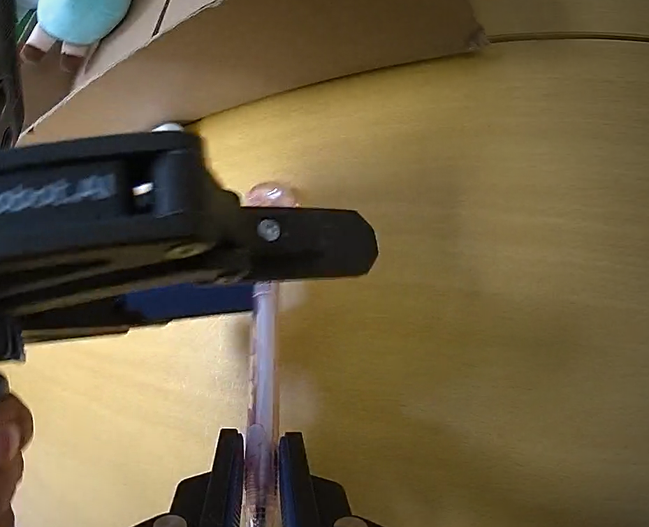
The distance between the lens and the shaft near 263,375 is 12.8 centimeters.
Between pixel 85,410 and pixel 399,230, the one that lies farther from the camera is pixel 85,410.
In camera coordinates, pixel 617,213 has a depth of 12.9 centimeters.
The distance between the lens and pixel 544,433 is 12.6 centimeters.
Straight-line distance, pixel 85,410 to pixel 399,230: 24.9 centimeters.
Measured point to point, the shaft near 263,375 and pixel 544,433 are 9.9 centimeters apart.
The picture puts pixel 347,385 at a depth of 16.8 centimeters.
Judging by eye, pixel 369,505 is 14.9 centimeters from the camera.
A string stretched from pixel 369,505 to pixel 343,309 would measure 8.1 centimeters.
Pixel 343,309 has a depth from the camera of 17.8 centimeters.
